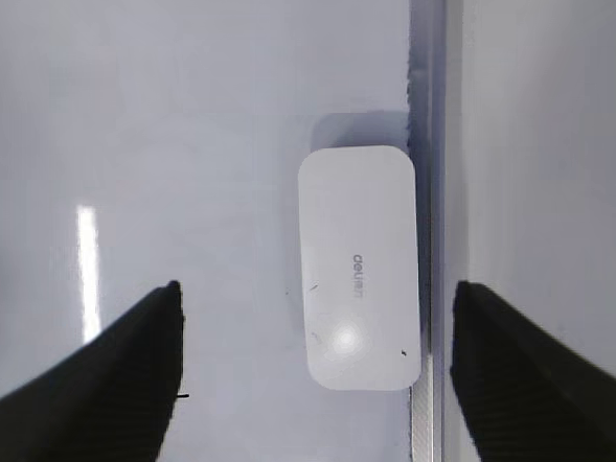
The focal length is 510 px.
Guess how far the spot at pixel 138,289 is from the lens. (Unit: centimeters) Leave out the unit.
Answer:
32.5
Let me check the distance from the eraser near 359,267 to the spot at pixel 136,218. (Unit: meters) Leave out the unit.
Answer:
0.140
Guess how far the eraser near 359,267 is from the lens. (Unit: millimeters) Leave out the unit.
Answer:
287
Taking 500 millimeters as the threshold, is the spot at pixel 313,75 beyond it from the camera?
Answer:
No
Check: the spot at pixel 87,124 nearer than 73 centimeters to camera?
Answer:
Yes
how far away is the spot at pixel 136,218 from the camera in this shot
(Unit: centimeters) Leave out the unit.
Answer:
31.7
